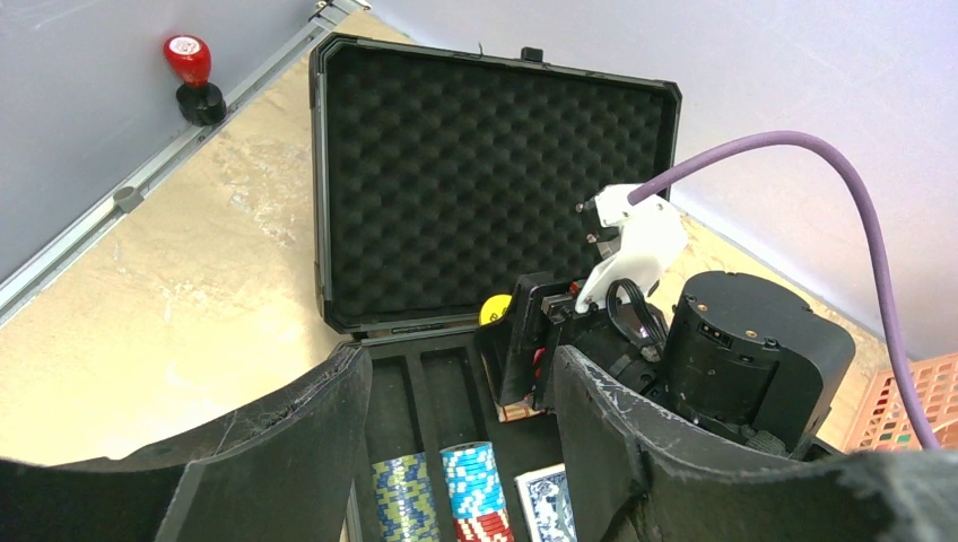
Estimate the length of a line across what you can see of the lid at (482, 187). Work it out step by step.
Real size: about 21.1 cm
Endpoints: (466, 317), (499, 58)
Size in the image = sqrt((499 - 466)^2 + (317 - 58)^2) = 261 px
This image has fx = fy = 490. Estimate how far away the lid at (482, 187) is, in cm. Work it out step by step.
Depth = focal length * real size / size in the image = 490 * 21.1 / 261 = 39.6 cm
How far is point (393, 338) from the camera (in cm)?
38.0
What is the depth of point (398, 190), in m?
0.380
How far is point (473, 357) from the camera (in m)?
0.399
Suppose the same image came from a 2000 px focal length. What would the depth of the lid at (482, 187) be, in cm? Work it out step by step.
Depth = focal length * real size / size in the image = 2000 * 21.1 / 261 = 161.7 cm
